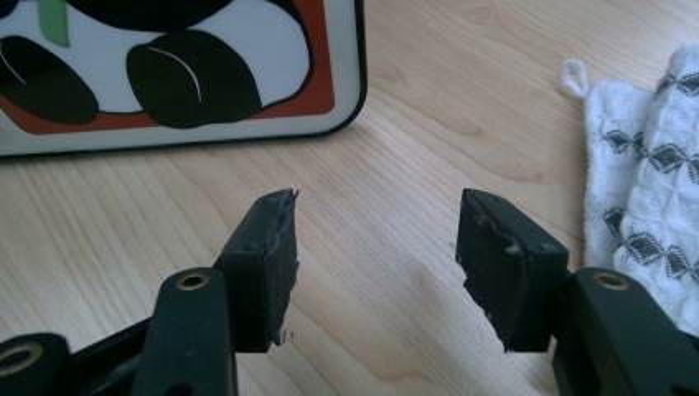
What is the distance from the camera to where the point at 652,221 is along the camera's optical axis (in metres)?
0.123

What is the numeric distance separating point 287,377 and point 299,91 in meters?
0.113

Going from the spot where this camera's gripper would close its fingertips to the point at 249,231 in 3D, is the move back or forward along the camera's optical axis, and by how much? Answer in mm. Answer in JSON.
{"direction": "back", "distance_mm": 35}

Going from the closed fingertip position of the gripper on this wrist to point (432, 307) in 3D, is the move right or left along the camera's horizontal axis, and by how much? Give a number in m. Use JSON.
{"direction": "right", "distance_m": 0.024}

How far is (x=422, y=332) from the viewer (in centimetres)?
13.6

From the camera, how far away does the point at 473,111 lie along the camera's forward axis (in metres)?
0.169

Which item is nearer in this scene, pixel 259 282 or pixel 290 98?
pixel 259 282

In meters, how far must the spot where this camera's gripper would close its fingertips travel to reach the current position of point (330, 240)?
0.045

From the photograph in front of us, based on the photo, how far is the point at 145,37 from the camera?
13.1 centimetres

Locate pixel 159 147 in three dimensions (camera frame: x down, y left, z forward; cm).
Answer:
(-2.6, 9.3, 17.6)

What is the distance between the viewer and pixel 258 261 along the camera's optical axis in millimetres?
68

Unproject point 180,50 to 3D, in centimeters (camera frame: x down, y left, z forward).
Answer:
(-5.6, 6.3, 13.5)

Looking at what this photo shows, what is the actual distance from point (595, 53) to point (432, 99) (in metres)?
0.084

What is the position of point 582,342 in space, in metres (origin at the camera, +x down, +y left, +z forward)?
(0.026, -0.042, 0.064)

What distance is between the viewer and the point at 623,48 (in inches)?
6.85

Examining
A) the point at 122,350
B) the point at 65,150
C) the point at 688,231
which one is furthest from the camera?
the point at 65,150

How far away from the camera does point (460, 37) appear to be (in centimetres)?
18.6

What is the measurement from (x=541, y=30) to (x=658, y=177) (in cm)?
9.8

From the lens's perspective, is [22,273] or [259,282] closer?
[259,282]

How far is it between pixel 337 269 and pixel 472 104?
10.0 cm

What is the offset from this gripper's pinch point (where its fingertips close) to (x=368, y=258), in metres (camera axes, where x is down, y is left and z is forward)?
(0.016, 0.000, 0.036)

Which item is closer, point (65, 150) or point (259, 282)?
point (259, 282)

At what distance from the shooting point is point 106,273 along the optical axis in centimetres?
15.7

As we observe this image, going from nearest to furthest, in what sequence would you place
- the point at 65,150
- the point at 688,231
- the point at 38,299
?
the point at 688,231, the point at 38,299, the point at 65,150

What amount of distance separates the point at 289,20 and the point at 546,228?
12.8cm

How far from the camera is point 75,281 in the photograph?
0.516ft

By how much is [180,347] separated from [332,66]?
11.6 centimetres
